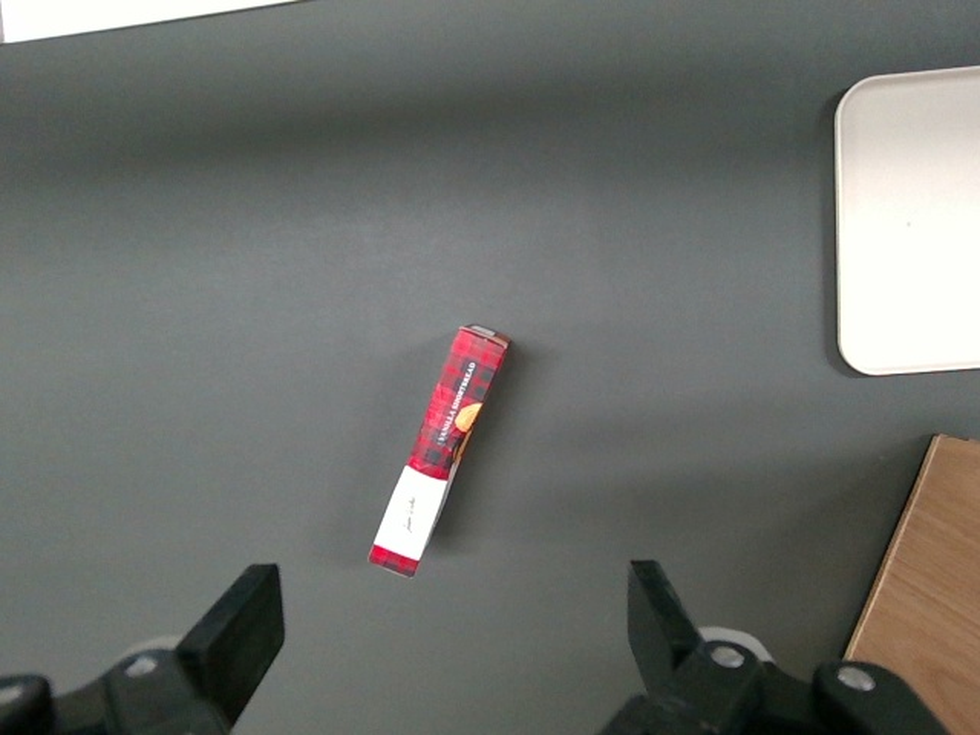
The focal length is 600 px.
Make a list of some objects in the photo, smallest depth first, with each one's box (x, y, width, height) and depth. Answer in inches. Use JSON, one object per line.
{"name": "red shortbread box", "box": [369, 325, 141, 252], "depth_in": 18.5}
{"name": "brown wooden board", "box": [845, 435, 135, 298], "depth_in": 19.7}
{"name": "white tray", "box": [836, 67, 144, 308], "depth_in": 20.2}

